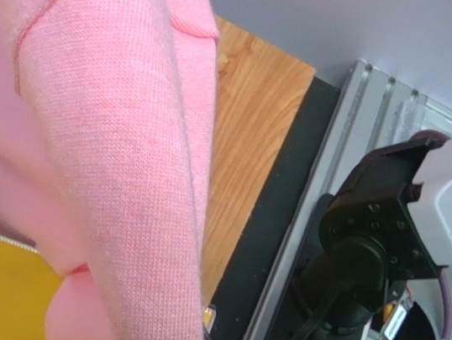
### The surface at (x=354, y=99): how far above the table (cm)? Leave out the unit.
0.0

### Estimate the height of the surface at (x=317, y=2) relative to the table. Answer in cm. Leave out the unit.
3.9

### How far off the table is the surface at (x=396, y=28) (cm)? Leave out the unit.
5.5

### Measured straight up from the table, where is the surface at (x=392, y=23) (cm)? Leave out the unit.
5.7

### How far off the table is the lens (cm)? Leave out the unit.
36.3

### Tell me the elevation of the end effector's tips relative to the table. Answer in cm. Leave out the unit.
22.9

